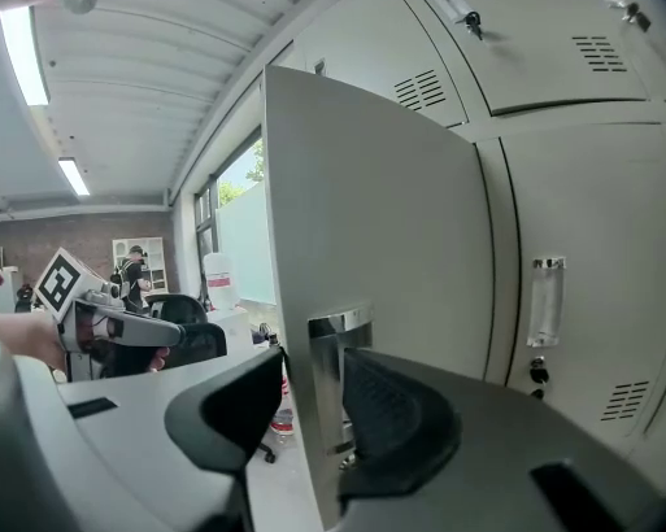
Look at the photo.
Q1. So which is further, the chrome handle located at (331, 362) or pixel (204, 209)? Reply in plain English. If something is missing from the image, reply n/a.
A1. That's pixel (204, 209).

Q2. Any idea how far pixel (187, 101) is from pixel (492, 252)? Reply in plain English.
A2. About 254.9 cm apart.

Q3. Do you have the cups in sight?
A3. Nope.

